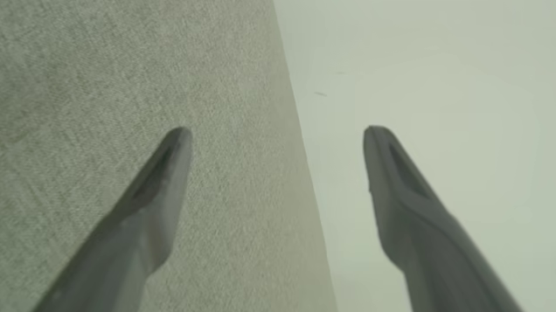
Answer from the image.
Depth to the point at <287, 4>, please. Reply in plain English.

Somewhere near 62.1 cm.

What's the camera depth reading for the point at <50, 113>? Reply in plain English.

About 14.6 cm.

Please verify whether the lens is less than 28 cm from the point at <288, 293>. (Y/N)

N

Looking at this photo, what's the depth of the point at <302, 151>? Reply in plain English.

Approximately 48.0 cm.

